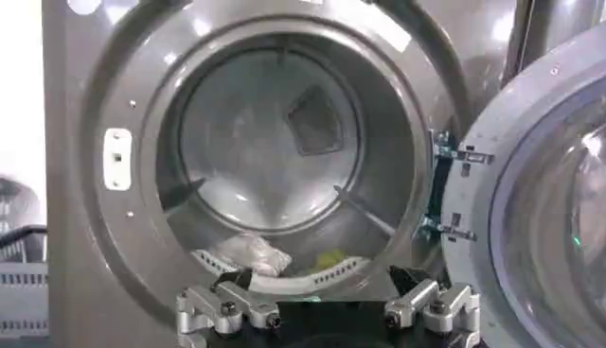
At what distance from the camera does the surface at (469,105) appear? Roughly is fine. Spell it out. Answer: Ten inches
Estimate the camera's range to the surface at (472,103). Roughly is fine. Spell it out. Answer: Ten inches
